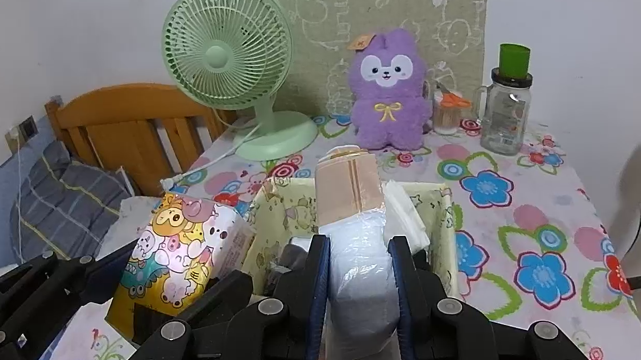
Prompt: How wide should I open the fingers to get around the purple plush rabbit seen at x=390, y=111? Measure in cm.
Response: I'd put it at 12.2 cm.

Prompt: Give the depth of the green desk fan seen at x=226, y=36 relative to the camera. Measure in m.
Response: About 0.401 m.

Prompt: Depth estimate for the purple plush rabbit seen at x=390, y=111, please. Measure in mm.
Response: Roughly 528 mm from the viewpoint.

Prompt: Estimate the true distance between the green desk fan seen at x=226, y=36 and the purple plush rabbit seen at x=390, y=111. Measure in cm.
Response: About 28.9 cm, straight-line.

